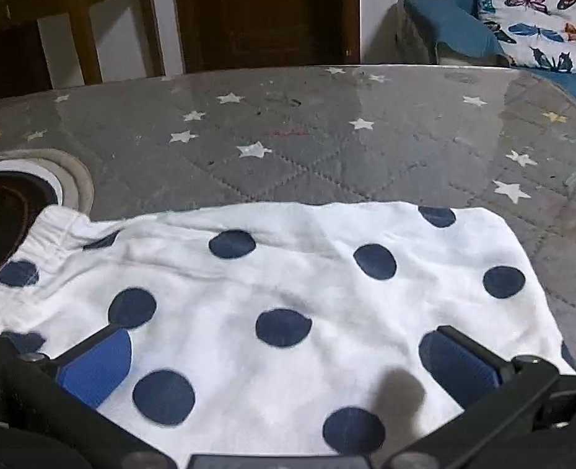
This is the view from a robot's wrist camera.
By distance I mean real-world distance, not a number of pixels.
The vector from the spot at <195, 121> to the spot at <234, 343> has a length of 296 millimeters.
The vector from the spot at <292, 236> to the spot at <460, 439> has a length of 151 millimeters.
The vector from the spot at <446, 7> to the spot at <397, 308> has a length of 1660 millimeters.
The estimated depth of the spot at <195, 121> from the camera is 415 millimeters.
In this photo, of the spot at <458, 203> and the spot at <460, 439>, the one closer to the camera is the spot at <460, 439>.
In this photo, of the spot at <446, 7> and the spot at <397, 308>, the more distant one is the spot at <446, 7>.
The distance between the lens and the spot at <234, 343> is 165 millimeters.
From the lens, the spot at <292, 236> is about 208 millimeters away.
